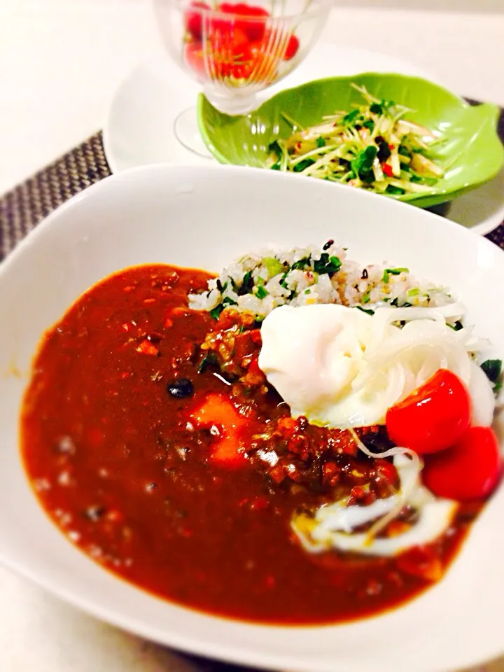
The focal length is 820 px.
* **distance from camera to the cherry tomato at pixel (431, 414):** 244 millimetres
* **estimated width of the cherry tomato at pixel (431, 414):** 27 millimetres
